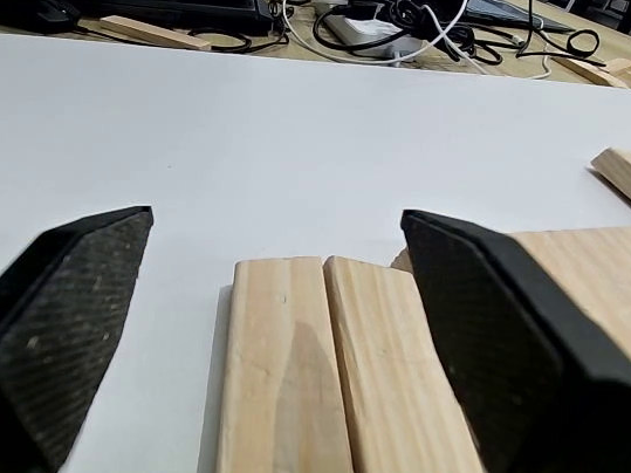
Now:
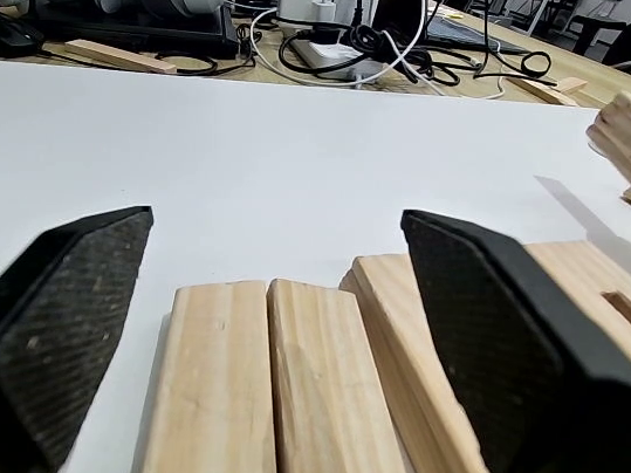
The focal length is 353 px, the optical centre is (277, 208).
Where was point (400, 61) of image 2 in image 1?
[442, 38]
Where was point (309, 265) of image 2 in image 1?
[357, 244]
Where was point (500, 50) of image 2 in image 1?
[543, 28]
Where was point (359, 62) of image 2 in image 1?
[398, 39]
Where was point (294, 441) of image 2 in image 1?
[364, 412]
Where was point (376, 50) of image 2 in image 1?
[416, 27]
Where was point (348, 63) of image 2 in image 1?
[386, 40]
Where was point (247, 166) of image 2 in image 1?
[288, 145]
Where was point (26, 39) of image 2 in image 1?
[63, 14]
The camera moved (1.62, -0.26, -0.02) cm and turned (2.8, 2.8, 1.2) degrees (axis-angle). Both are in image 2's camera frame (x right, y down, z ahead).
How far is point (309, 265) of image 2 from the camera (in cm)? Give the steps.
Same point in image 1: (357, 244)
Lens distortion: small
With the camera's turn undone = (357, 244) rotated by (-2.8, -2.8, -1.2) degrees = (340, 260)
Parallax in x = 340 - 309 = 31 px
Pixels from centre = 340 - 277 = 63 px
Depth = (focal length · move right - pixels from centre · move ahead) / parallax = (353 · 1.62 - 63 · (-0.02)) / 31 = (571.86 - (-1.26)) / 31 = 573.12 / 31 = 18.5 cm
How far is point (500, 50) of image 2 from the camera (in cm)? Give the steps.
Same point in image 1: (543, 28)
Lens distortion: small
With the camera's turn undone = (543, 28) rotated by (-2.8, -2.8, -1.2) degrees = (508, 50)
Parallax in x = 508 - 500 = 8 px, too small to triangulate
Depth ≈ 72.5 cm
